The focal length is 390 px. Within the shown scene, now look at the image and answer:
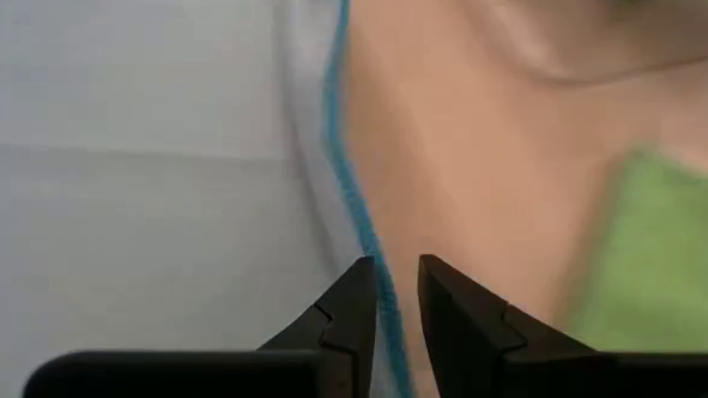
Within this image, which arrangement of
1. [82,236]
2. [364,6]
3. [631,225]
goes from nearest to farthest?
1. [82,236]
2. [631,225]
3. [364,6]

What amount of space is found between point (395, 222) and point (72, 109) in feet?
0.426

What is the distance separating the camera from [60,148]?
14.0cm

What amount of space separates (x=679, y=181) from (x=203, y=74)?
207mm

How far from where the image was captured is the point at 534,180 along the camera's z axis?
159 mm

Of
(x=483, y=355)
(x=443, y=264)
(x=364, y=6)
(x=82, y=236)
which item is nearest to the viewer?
(x=483, y=355)

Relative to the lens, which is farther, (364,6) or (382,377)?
(364,6)

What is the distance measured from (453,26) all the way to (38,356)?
0.213 meters

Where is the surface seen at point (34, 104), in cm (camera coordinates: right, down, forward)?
(-12.1, -3.5, 14.7)

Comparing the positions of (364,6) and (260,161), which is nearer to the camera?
(260,161)

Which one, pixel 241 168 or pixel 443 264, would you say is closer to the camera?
pixel 443 264

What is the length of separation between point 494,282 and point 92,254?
133 mm

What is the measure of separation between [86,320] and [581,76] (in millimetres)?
231

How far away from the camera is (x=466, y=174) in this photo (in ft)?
0.511

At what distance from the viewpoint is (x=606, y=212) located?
151 mm

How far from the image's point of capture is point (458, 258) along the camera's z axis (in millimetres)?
138

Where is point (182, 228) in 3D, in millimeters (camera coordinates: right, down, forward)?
(-58, 10, 131)

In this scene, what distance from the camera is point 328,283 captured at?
0.127 m

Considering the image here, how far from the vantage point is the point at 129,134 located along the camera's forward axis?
0.146m

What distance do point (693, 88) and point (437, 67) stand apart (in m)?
0.139

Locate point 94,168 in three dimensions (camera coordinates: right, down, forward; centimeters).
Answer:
(-9.2, -1.1, 13.7)

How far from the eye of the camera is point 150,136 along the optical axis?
14.6 centimetres

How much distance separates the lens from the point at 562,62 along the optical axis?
19.7cm
